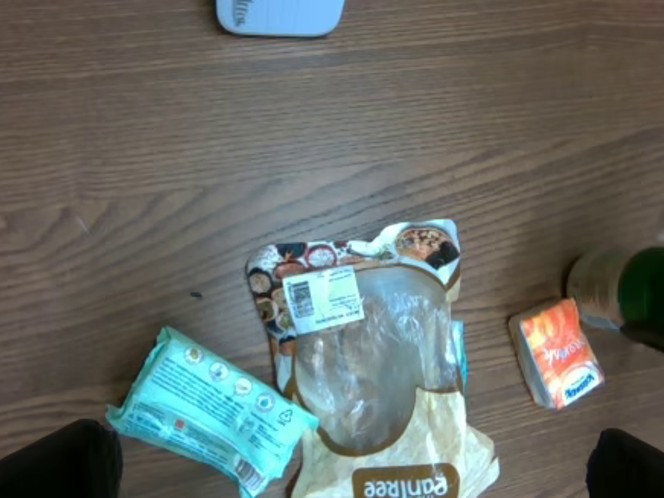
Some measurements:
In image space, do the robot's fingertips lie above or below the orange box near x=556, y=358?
below
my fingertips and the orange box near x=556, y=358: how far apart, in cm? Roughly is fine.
33
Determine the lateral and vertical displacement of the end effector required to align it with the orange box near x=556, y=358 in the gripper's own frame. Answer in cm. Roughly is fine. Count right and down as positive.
[16, 15]
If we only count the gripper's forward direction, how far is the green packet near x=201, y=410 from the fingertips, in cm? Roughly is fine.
18
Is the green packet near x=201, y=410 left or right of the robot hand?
left
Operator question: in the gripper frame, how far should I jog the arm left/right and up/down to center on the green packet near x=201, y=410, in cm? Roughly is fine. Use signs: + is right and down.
[-10, 15]
